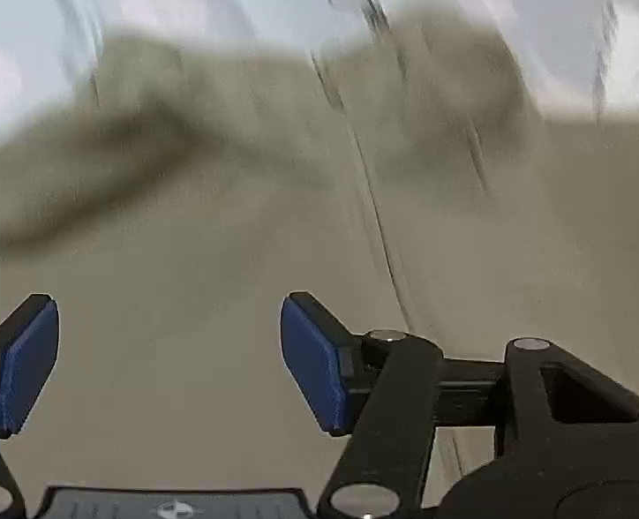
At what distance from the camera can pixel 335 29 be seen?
54.2 cm

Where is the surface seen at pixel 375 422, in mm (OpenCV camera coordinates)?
(8, 22, 86)

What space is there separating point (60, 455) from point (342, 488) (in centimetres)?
23.7

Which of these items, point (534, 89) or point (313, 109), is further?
point (534, 89)

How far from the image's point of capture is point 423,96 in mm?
385

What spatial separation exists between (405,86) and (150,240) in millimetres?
182

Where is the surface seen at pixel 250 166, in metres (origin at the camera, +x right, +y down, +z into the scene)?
(-0.035, -0.047, 0.332)

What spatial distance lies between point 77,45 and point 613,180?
41.0cm

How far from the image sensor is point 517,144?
15.79 inches

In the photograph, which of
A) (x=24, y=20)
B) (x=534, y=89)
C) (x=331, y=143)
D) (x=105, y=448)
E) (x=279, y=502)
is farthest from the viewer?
(x=534, y=89)

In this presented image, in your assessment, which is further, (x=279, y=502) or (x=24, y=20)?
(x=24, y=20)

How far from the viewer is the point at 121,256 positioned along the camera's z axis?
30.6 cm

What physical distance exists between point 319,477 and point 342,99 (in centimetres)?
20.8

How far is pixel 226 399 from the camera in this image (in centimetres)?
28.1

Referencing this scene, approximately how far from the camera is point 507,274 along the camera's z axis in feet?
1.126

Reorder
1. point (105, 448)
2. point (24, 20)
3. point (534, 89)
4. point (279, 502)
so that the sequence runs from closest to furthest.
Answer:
point (279, 502) → point (105, 448) → point (24, 20) → point (534, 89)

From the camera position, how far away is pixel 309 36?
0.528 meters

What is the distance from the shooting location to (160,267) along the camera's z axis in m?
0.303

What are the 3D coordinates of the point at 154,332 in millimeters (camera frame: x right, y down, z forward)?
(-73, 34, 290)

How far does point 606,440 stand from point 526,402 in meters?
0.015

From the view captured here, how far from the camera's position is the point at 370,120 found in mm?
368

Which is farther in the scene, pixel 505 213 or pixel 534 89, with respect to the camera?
pixel 534 89

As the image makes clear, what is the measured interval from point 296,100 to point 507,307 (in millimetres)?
161
